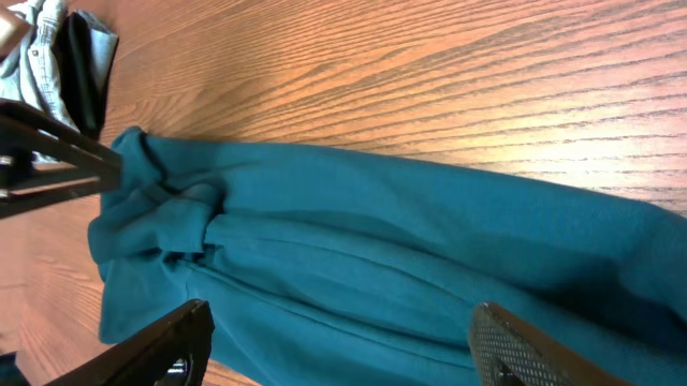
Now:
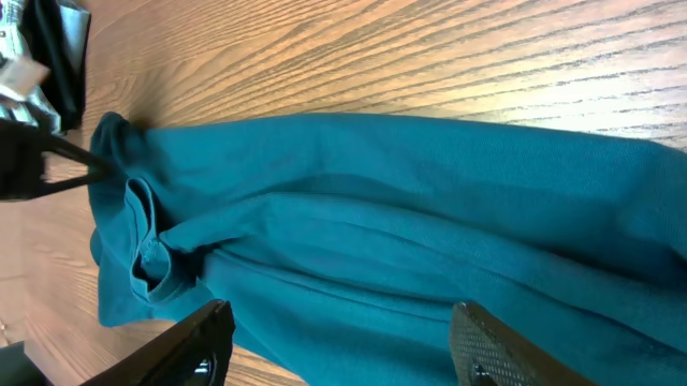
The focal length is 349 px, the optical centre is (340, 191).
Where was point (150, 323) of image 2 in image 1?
hidden
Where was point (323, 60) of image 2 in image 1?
[341, 100]
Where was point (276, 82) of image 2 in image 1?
[294, 116]
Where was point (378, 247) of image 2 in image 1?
[385, 284]
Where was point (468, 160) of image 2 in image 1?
[477, 207]
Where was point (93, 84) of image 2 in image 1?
[115, 103]
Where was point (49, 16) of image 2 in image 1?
[80, 38]
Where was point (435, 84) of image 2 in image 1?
[447, 131]
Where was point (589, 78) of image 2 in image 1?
[594, 139]
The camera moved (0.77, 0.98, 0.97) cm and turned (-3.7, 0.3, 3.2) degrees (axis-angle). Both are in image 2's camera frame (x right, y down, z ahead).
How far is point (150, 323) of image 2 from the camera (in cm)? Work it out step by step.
In image 1: hidden, so can't triangulate
Depth by eye ≈ 44.7 cm
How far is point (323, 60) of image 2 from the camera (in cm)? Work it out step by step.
In image 1: (341, 100)
Lens distortion: small
Corrected for the turn = (341, 100) rotated by (3.7, -0.3, -3.2) degrees = (333, 76)
Shift in y = 76 - 60 = 16 px
Pixels from centre = 76 - 191 = -115 px
Depth = (focal length × move down - pixels from centre × move ahead) / shift = (349 × 0.98 - (-115) × 0.97) / 16 = (342.02 - (-111.55)) / 16 = 453.57 / 16 = 28.3 cm
